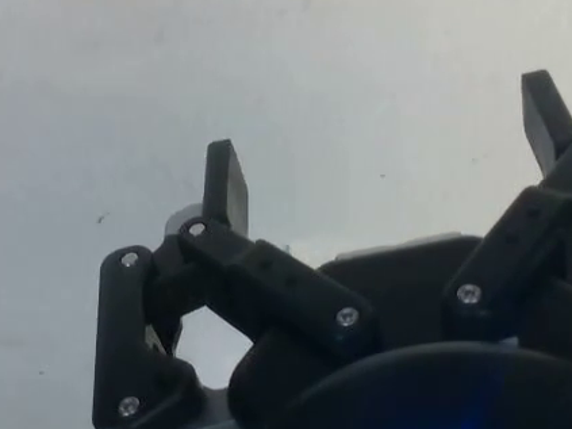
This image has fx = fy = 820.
In camera coordinates, the spot at [432, 114] has a depth of 60.5 cm.
By my estimate, the spot at [298, 203] is 66.0 cm from the camera.
Of the two, the spot at [198, 65] and the spot at [457, 210], the farther is the spot at [457, 210].
The distance between the lens and the spot at [398, 214] is 66.7 cm.
A string stretched from the spot at [198, 65] to the spot at [298, 203] would measure 14.4 cm.
Between the spot at [472, 184] and the spot at [457, 210], the distance is 2.8 cm.
The z-distance from the camera to the spot at [35, 173] is 63.9 cm.
